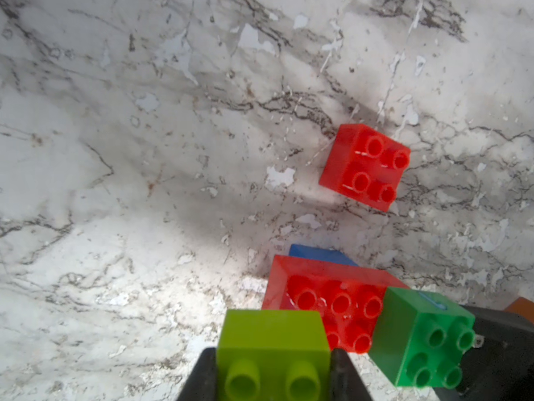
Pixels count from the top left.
fingertip-to-green brick located at (x=422, y=335) distance = 6.4 centimetres.
